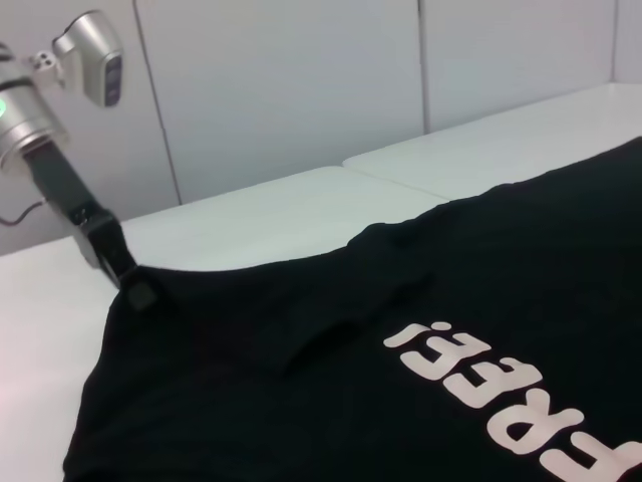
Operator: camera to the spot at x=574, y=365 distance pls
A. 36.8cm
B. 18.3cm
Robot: A.
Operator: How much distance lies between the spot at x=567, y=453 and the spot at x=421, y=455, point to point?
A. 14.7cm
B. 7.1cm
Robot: B.
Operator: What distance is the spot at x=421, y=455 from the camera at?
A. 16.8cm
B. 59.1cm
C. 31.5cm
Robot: C.
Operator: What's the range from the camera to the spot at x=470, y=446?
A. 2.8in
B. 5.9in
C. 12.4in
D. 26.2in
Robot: C.
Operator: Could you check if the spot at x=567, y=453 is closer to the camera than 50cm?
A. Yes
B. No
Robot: A.
